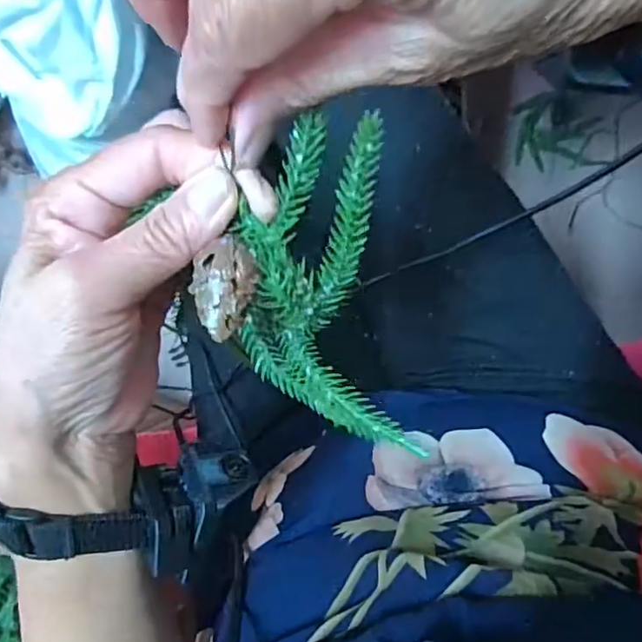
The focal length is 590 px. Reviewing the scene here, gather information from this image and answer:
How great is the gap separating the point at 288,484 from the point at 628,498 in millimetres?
187

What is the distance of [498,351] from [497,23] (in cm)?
28.3

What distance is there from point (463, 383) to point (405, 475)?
0.375ft

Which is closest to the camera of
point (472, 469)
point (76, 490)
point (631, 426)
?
point (76, 490)

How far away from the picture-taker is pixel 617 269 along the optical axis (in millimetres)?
914

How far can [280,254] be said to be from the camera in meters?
0.193

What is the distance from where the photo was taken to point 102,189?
0.191 metres

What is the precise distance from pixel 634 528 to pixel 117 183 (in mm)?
268

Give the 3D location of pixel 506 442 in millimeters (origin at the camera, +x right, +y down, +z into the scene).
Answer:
(101, 70, 324)

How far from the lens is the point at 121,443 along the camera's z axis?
0.726ft

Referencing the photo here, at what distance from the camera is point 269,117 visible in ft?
0.564

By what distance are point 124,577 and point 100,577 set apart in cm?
1.0

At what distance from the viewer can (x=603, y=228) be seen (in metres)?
0.911

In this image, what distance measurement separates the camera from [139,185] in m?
0.192

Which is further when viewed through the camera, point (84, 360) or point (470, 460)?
point (470, 460)

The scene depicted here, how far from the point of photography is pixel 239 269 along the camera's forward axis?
18.5 centimetres

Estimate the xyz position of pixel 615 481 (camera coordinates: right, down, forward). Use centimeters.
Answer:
(15.2, 8.6, 30.5)

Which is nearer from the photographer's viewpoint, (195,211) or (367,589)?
(195,211)

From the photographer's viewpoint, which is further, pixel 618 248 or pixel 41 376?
pixel 618 248

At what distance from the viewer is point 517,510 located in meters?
0.284

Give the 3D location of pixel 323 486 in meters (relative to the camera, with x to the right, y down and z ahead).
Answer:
(0.001, 0.101, 0.340)

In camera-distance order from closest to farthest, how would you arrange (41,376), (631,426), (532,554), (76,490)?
(41,376) < (76,490) < (532,554) < (631,426)

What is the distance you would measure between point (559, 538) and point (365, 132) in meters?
0.204
